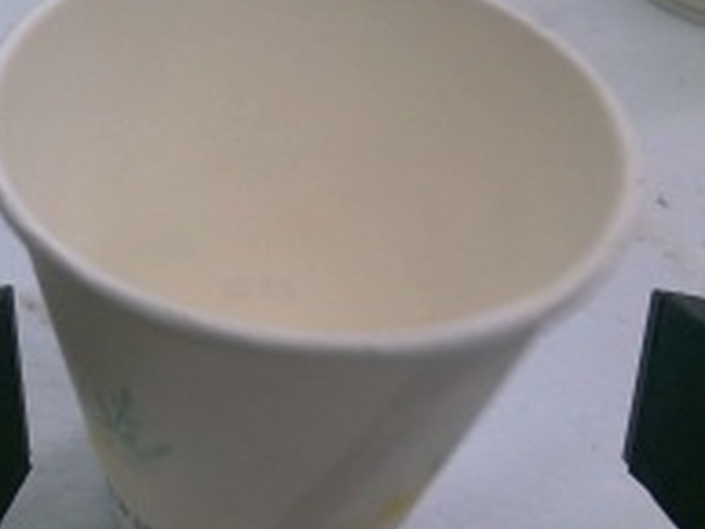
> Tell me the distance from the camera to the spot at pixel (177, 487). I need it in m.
0.095 m from the camera.
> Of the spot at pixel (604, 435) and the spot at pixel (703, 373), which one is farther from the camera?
It would be the spot at pixel (604, 435).
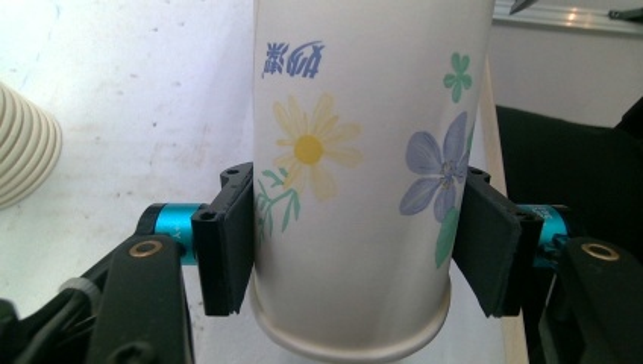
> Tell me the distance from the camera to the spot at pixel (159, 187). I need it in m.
0.188 m from the camera.
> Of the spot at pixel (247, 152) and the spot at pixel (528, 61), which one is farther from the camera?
It would be the spot at pixel (528, 61).
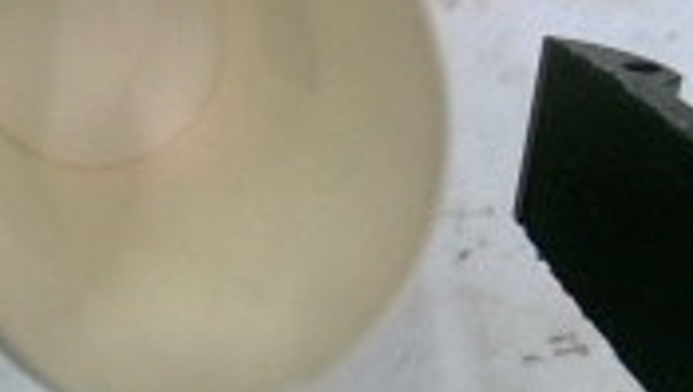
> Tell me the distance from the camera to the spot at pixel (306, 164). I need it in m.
0.134 m from the camera.
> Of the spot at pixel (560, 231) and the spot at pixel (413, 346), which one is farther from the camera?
It would be the spot at pixel (413, 346).
